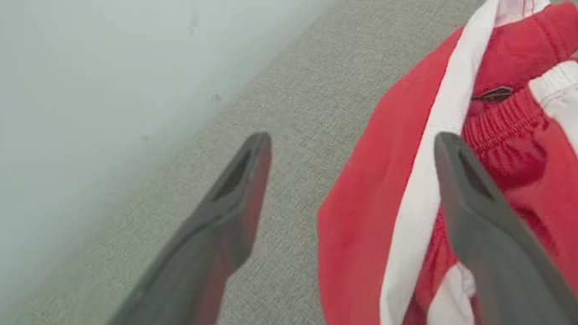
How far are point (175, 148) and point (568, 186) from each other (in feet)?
1.390

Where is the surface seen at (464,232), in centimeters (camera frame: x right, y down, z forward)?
(3.4, 1.4, 8.0)

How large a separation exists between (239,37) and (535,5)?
1.148 ft

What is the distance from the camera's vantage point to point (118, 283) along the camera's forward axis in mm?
282

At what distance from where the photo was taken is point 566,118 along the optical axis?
0.462 ft

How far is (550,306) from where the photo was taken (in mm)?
61

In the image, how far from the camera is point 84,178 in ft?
1.445

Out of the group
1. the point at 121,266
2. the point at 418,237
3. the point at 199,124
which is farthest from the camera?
the point at 199,124

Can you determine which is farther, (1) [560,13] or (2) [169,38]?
(2) [169,38]

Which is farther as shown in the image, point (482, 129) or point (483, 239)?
point (482, 129)

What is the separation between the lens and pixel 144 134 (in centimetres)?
46.0

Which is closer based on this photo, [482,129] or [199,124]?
[482,129]

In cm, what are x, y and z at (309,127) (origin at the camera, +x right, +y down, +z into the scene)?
(1.4, -2.4, 29.3)

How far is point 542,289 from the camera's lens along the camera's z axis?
0.208 ft

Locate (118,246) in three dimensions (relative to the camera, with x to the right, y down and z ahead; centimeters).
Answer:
(-11.5, 5.5, 30.9)

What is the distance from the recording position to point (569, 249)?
0.426 ft

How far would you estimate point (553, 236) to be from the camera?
0.437ft

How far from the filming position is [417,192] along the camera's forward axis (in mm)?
153

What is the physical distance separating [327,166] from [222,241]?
0.185 m

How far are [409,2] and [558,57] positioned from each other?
0.601ft

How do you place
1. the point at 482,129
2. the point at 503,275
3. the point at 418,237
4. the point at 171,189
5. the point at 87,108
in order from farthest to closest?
the point at 87,108 → the point at 171,189 → the point at 482,129 → the point at 418,237 → the point at 503,275

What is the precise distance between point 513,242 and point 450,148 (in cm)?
2.8

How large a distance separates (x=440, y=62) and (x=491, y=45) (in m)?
0.029
